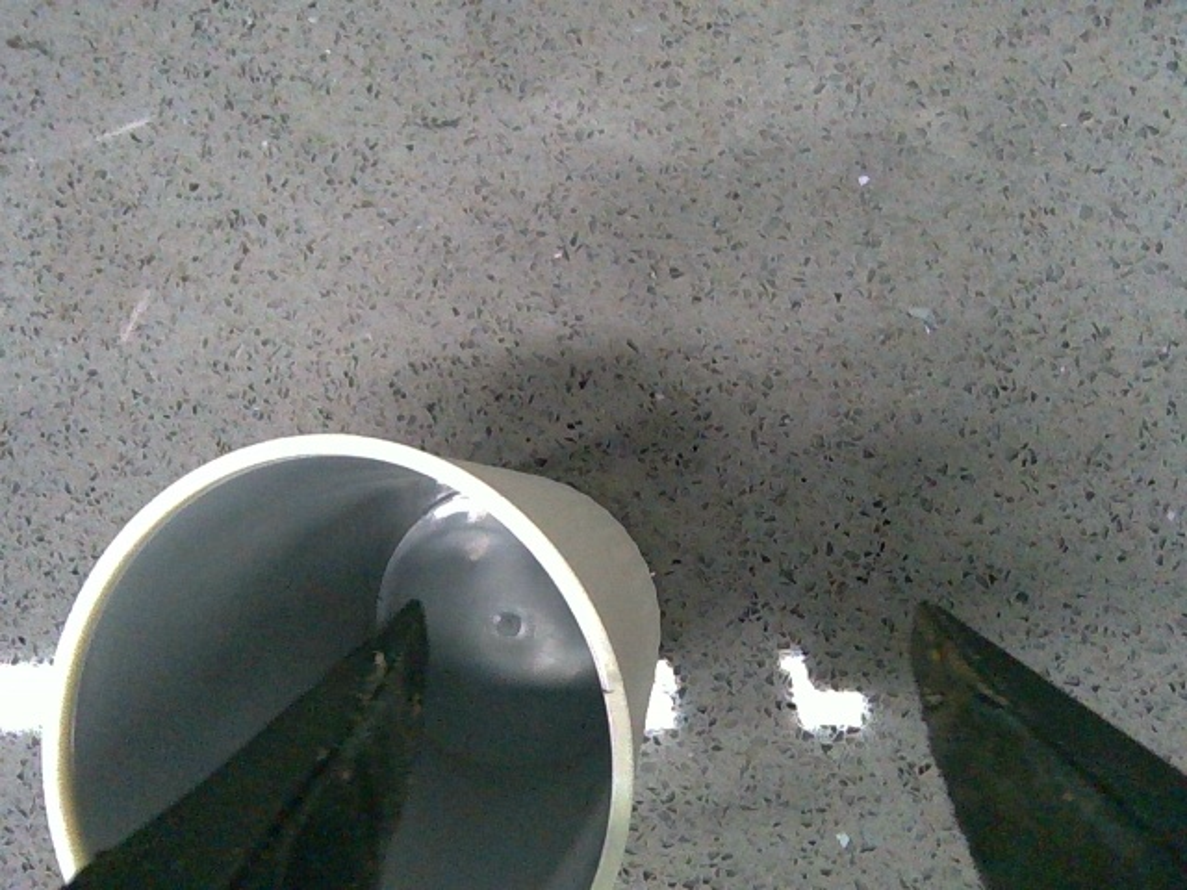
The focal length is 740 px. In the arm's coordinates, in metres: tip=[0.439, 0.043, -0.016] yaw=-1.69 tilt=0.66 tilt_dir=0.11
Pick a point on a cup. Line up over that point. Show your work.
Cup: at (242, 612)
Where the gripper would land: (652, 619)
Offset right in the picture ≈ -0.073 m
Offset up in the picture ≈ -0.003 m
Picture right, in the arm's axes = (cos(yaw), sin(yaw)) = (cos(-1.69), sin(-1.69)) = (-0.119, -0.993)
Picture up, in the arm's axes = (-sin(yaw), cos(yaw)) = (0.993, -0.119)
Move = offset right × picture right + offset up × picture up = -0.073 × (-0.119, -0.993) + (-0.003) × (0.993, -0.119) = (0.006, 0.073) m
Target = tip + move = (0.439, 0.043) + (0.006, 0.073) = (0.445, 0.116) m
Distance to move = √(0.006² + 0.073²) = 0.073 m
Lined up before the move (within 0.02 m)? 0.073 ≥ 0.02, so no
